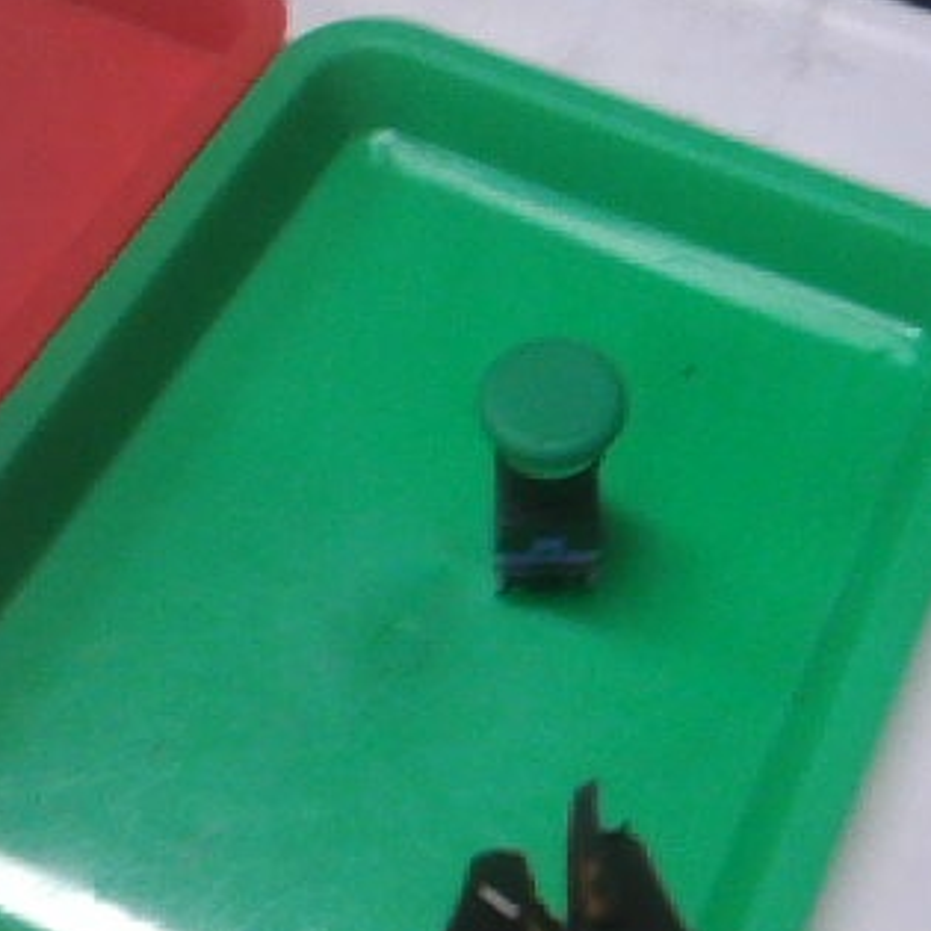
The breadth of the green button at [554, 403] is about 4 cm.
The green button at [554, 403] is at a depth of 36 cm.
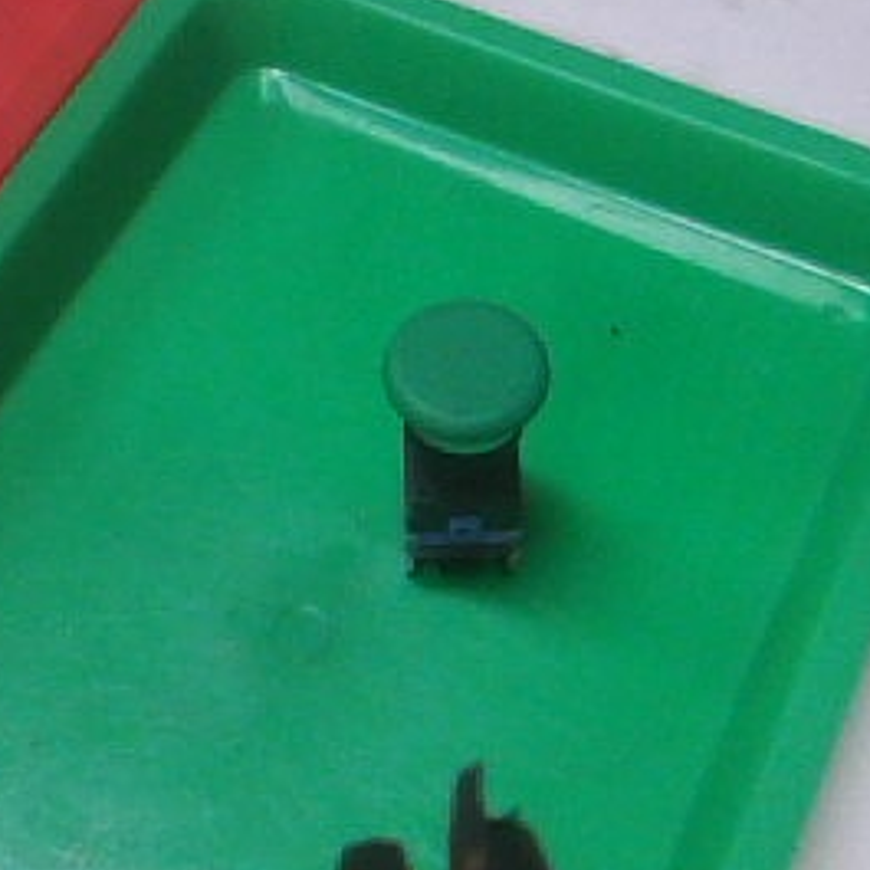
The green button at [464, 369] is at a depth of 36 cm.
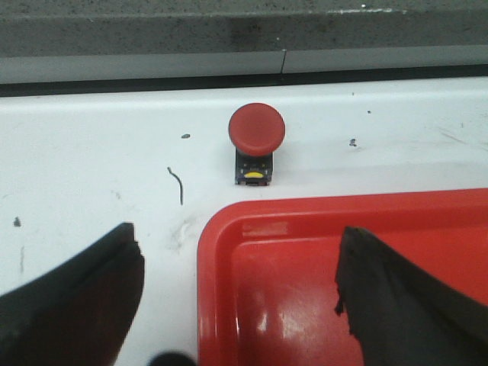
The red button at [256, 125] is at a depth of 25 cm.
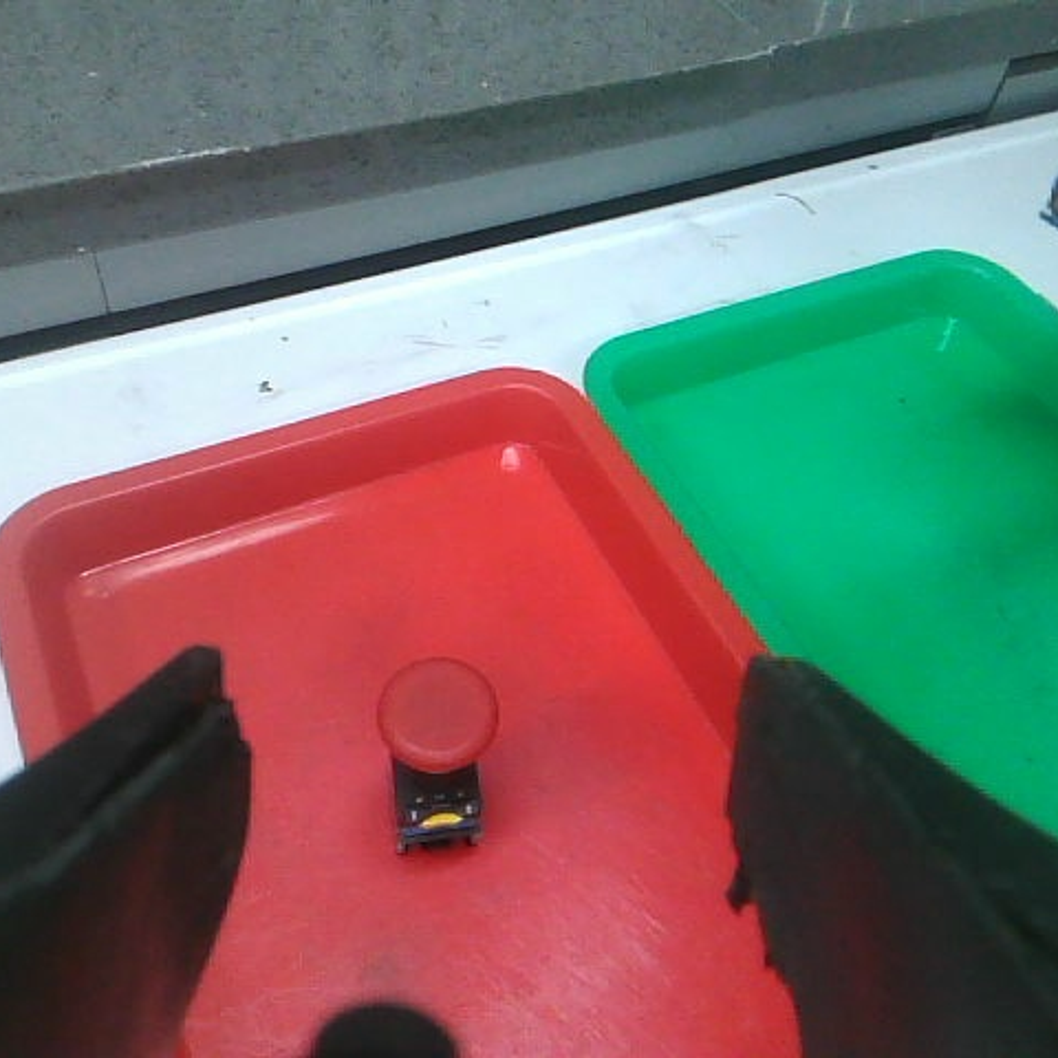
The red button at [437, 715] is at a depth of 34 cm.
